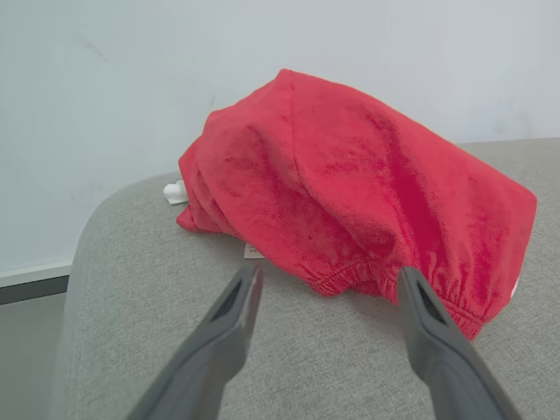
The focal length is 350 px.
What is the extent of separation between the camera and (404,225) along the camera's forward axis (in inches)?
6.50

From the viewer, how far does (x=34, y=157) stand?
23.23 inches

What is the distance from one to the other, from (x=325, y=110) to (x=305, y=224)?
0.207ft

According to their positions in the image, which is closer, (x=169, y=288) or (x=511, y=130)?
(x=169, y=288)

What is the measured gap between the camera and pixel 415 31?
25.46 inches

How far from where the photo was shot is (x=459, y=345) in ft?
0.225

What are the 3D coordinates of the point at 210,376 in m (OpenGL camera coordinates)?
(-0.015, -0.035, -0.071)

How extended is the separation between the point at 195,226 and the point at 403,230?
18.4 centimetres

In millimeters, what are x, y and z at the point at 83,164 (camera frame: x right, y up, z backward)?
(-315, 71, -614)

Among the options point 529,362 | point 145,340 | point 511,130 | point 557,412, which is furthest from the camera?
point 511,130

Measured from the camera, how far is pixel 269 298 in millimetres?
228

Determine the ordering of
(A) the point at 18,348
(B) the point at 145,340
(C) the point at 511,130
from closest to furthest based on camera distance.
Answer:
(B) the point at 145,340, (A) the point at 18,348, (C) the point at 511,130

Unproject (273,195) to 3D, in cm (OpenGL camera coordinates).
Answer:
(-0.4, 0.8, -20.9)

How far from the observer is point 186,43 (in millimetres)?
570

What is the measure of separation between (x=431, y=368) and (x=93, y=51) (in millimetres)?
612

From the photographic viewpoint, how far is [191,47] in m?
0.573

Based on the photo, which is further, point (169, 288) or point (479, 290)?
point (169, 288)

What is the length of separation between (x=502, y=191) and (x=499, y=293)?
51 mm

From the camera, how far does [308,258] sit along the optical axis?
0.206 metres

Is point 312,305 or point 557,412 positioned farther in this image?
point 312,305

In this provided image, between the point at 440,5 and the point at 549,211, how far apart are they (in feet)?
1.673

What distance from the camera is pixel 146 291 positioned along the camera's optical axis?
260 mm

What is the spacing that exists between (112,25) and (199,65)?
12.1 centimetres
